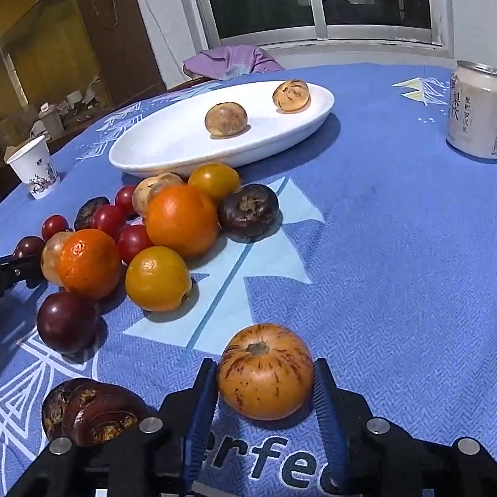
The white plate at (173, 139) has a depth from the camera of 0.351 meters.
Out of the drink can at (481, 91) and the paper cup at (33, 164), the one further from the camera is the paper cup.
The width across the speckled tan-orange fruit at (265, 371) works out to 0.035 meters.
